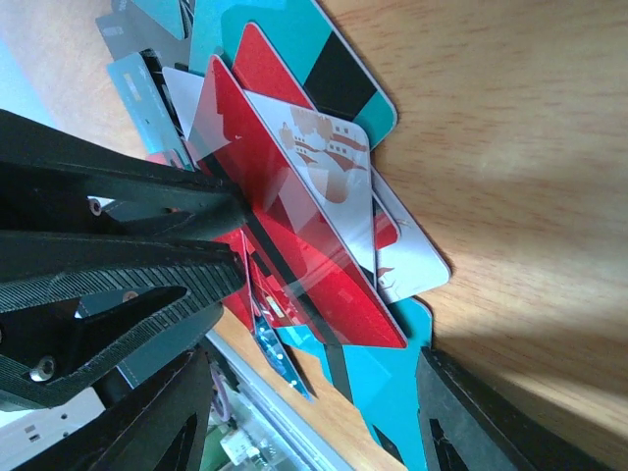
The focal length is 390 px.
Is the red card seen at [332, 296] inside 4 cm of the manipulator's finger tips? yes
